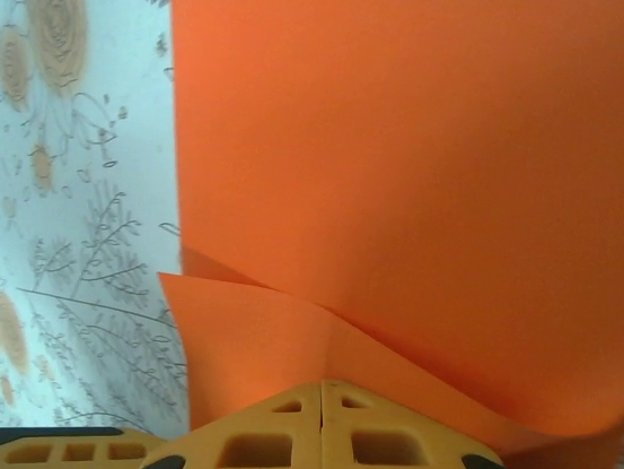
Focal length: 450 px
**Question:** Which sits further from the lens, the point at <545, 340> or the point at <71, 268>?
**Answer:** The point at <71, 268> is further away.

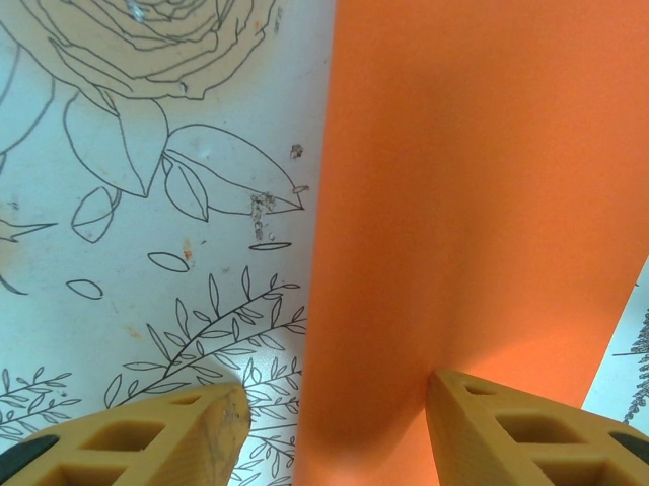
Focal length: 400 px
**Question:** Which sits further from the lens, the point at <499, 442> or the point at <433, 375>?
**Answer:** The point at <433, 375> is further away.

